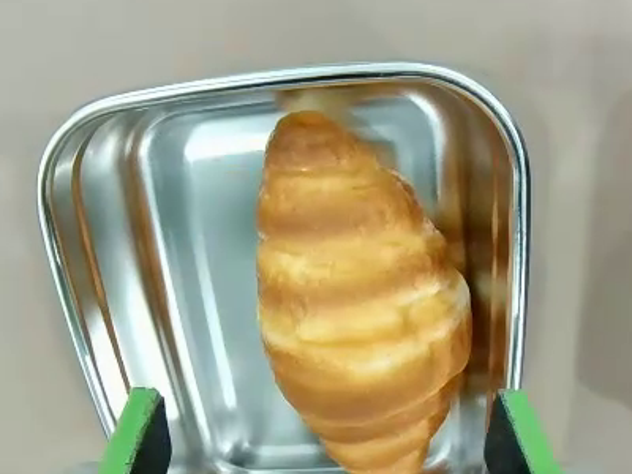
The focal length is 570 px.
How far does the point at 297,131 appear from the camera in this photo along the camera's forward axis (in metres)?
0.163

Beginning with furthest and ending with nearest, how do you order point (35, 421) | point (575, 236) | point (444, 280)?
point (35, 421), point (575, 236), point (444, 280)

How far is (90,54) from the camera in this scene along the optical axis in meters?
0.182

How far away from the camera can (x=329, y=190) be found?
6.33 inches

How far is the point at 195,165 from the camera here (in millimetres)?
191

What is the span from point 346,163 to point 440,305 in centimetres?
5.1

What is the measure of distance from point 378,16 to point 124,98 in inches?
3.41

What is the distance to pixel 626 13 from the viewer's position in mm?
164

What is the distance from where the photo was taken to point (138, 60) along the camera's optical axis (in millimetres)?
183

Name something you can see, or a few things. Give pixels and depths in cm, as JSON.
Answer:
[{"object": "golden croissant", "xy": [357, 316], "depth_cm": 16.2}]

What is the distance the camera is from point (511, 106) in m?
0.180

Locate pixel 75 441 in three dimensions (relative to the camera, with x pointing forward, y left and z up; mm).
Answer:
(247, 116, -98)

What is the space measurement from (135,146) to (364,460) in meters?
0.132

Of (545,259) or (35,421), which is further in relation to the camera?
(35,421)

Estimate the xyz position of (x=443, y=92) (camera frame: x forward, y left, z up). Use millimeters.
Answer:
(168, -39, 44)

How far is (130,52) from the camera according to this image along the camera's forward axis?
0.182 meters

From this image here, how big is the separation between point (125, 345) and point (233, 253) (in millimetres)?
50

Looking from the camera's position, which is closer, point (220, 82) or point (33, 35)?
point (220, 82)
